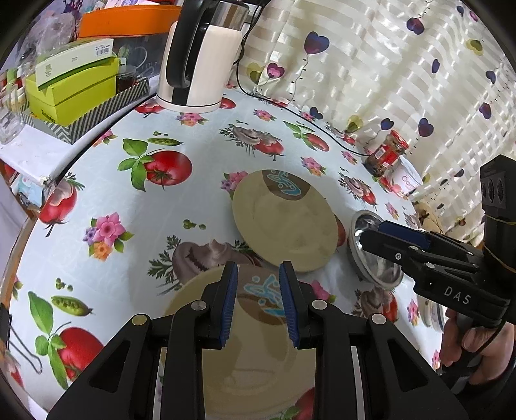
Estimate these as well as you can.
In a mirrored, selfie-style preview of this shot, which way from the kettle near column 187, row 92 is the red-lidded jar near column 395, row 146: right or left? left
If the kettle near column 187, row 92 tows the red-lidded jar near column 395, row 146 behind it, which way is the pair heading in the image, left or right? left
